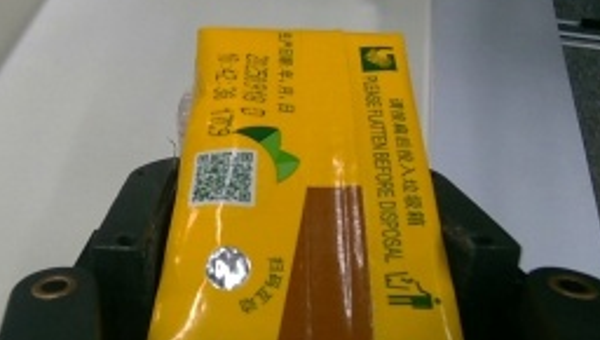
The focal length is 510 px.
camera to the tray floor near (85,125) distance pls
(A) 0.209 m (B) 0.368 m (C) 1.142 m (D) 0.649 m
A
What's the camera depth reading for the carton near (284,102)?
(A) 0.052 m (B) 0.160 m (C) 0.091 m
C
How far back from the lens is the surface at (582,144)?
(A) 0.331 m (B) 0.229 m
B
The tray floor near (85,125) to the carton near (284,102), how far?
(A) 0.215 m (B) 0.148 m
B
Camera-to-surface at (598,238) range?
(A) 0.088 m (B) 0.134 m (C) 0.057 m (D) 0.206 m
D
From the camera's point of view, how much farther is the surface at (76,223) than the surface at (219,52)?
(A) 0.044 m (B) 0.175 m (C) 0.088 m
C
What's the distance from my viewpoint to the surface at (441,153)?
(A) 0.219 m (B) 0.353 m
A
